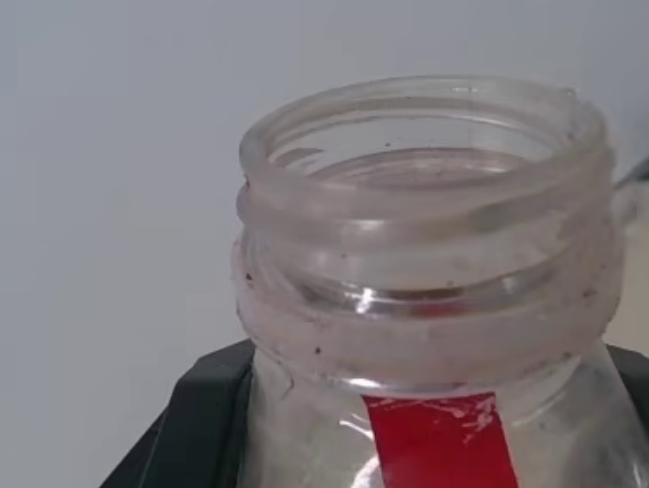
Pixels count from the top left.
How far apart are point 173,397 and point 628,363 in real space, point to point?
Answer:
About 5.0 cm, straight-line.
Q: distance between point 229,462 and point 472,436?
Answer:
Around 2.4 cm.
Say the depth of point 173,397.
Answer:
7.4 cm.
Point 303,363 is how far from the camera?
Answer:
Around 6.9 cm.
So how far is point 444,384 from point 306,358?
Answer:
Best guess: 1.4 cm.
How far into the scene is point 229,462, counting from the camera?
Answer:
About 6.7 cm.
